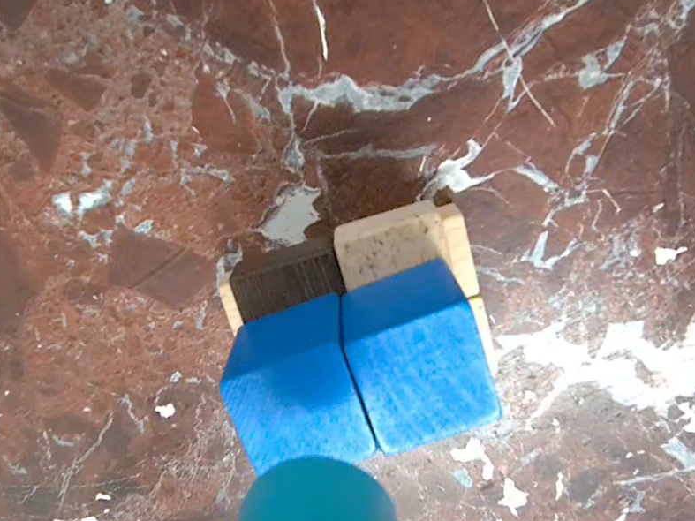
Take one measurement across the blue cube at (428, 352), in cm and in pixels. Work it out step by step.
Physical size ≈ 3.0 cm
Edge pixels: (355, 379), (480, 334)
Size in pixels = √((480 - 355)² + (379 - 334)²) = 133 px
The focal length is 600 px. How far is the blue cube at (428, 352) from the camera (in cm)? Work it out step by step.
Distance = focal length · physical size / size in pixels = 600 · 3.0 / 133 = 13.5 cm
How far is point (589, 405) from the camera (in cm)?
20.5
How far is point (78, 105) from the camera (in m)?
0.178
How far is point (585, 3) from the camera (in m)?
0.168
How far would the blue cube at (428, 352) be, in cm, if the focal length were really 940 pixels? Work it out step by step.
Distance = focal length · physical size / size in pixels = 940 · 3.0 / 133 = 21.2 cm
